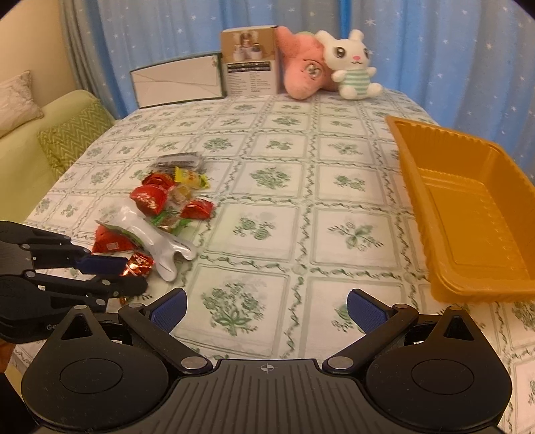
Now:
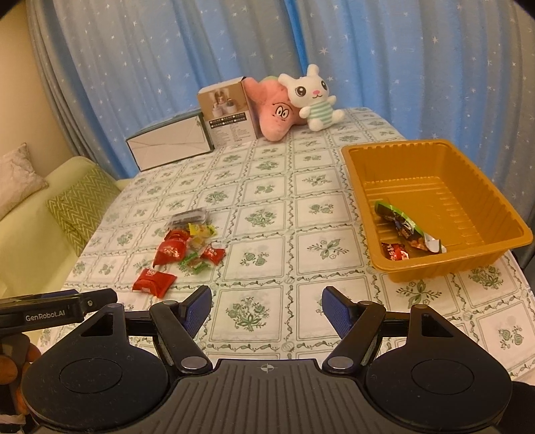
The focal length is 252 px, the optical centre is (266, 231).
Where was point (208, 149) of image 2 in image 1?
[219, 95]
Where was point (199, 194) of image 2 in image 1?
[198, 138]
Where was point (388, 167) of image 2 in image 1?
[433, 155]
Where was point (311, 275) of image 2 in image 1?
[330, 268]
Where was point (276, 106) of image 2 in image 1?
[307, 63]
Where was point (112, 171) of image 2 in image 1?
[113, 110]
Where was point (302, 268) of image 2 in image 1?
[319, 255]
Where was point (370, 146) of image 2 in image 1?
[419, 124]
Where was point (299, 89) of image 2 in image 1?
[339, 50]
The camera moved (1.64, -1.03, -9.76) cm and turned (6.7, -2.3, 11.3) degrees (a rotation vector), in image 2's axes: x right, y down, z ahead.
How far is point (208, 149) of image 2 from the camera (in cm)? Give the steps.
Match in image 1: (219, 95)
Lens distortion: too large to triangulate
Depth ~ 69.9 cm
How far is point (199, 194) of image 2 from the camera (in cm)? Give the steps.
Match in image 1: (198, 138)
Lens distortion: too large to triangulate
Depth ~ 52.7 cm
